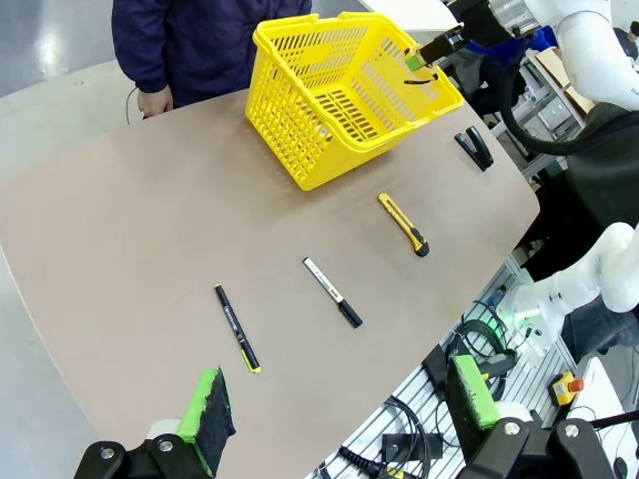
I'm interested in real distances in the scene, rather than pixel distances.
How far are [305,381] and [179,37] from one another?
2.305 feet

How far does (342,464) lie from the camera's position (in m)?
0.653

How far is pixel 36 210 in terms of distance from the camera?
47.0 cm

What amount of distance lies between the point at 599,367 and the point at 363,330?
3.197ft

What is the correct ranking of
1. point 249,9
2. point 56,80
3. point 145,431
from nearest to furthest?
1. point 145,431
2. point 249,9
3. point 56,80

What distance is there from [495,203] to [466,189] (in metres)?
0.104

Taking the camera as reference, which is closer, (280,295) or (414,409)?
(280,295)

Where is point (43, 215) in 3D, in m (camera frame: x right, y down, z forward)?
(-0.387, -0.035, 0.473)

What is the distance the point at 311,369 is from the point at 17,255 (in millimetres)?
450

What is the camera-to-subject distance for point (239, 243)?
1.960ft

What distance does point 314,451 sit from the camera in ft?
1.683

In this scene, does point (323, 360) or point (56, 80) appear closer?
point (323, 360)

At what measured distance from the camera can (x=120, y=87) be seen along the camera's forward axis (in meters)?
1.647

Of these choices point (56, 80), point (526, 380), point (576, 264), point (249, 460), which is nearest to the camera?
point (249, 460)

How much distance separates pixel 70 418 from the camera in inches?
40.72

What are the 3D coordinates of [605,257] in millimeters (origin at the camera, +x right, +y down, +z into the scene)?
(644, 39, 747)

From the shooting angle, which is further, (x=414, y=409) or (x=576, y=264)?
(x=576, y=264)

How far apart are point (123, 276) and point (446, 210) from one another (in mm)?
652

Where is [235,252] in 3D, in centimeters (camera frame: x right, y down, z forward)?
(-12.4, 1.9, 58.9)

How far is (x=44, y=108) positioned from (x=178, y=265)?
148.3cm

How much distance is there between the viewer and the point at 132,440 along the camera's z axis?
41.8cm

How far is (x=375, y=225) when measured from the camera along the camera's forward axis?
0.733 meters

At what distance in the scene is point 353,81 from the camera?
2.751ft
